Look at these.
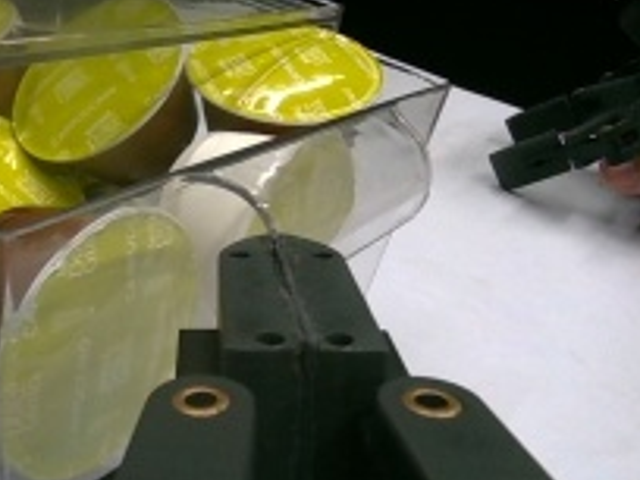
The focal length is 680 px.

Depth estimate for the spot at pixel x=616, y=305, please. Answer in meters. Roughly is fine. 0.39 m.
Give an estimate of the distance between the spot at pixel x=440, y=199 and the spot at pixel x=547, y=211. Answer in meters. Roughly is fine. It comes to 0.07 m.
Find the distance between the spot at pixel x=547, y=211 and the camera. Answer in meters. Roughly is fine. Looks like 0.48 m.
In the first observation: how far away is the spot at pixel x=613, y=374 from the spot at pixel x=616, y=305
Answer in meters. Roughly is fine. approx 0.07 m
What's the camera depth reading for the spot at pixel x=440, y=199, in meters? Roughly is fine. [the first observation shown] The spot at pixel x=440, y=199 sits about 0.46 m away.
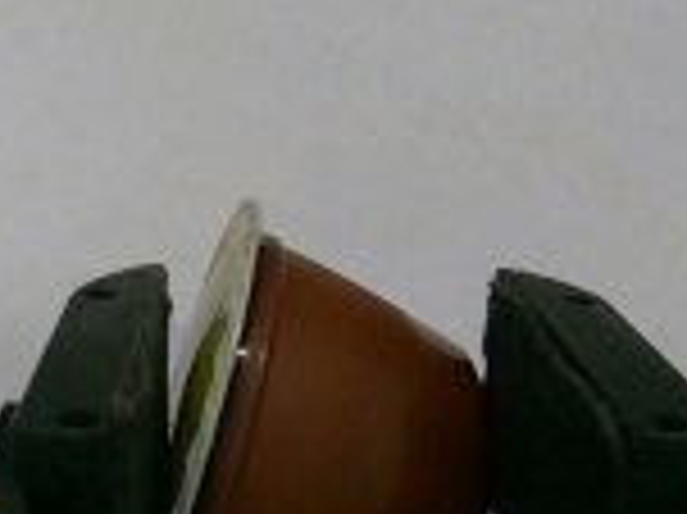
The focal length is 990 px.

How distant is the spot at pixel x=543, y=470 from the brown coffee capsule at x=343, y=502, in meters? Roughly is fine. It's about 0.02 m.
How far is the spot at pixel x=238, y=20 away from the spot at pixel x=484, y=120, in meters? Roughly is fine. 0.06 m
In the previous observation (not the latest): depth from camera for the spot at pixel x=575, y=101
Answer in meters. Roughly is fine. Somewhere near 0.52 m.
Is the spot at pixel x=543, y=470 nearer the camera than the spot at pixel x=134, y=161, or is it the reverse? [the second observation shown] The spot at pixel x=543, y=470 is closest.
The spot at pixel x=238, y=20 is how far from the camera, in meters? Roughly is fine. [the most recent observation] 0.21 m.
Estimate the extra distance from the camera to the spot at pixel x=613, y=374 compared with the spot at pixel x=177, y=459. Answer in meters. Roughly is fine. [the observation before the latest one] 0.27 m more distance.
